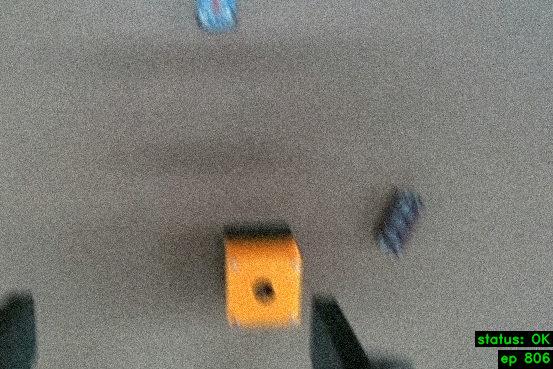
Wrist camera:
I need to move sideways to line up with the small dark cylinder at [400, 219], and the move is 20.9 cm right.
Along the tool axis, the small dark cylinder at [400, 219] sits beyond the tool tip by 30.9 cm.
